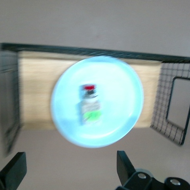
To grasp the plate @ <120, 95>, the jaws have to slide right.
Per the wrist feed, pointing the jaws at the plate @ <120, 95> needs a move up.
